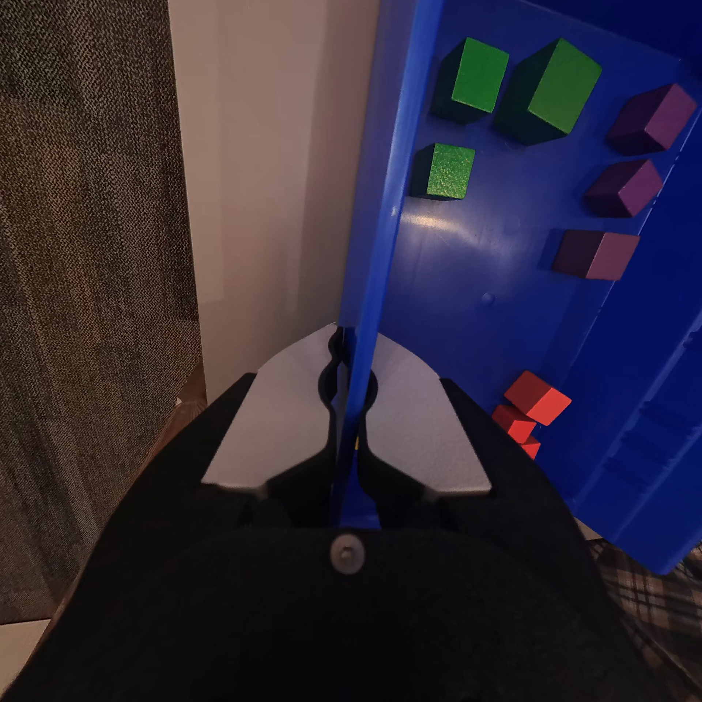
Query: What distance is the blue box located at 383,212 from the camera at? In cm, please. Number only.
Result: 6.7
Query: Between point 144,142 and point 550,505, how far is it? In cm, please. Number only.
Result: 97.8
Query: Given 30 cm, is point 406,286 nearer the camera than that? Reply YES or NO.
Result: YES.
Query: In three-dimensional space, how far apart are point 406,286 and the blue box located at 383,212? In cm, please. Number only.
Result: 10.9
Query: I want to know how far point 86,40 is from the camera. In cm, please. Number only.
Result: 61.1
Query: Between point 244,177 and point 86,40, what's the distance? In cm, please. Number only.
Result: 88.6
